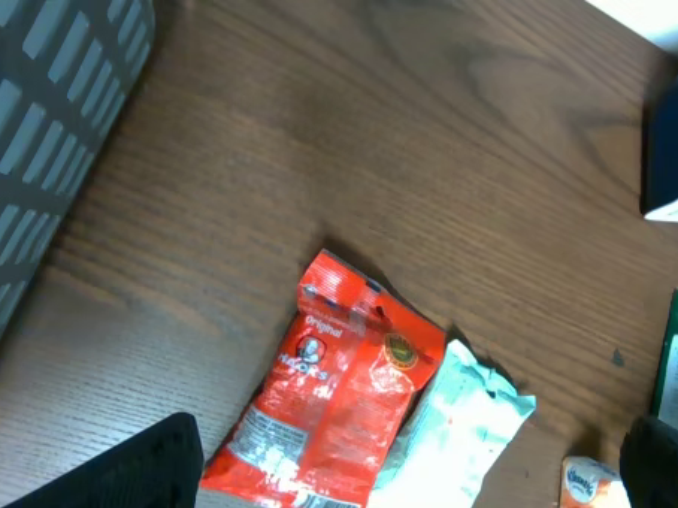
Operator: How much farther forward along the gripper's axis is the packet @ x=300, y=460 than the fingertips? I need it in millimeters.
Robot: 144 mm ahead.
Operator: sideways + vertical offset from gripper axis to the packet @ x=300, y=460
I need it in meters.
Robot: Move 0.065 m left and 0.164 m down.
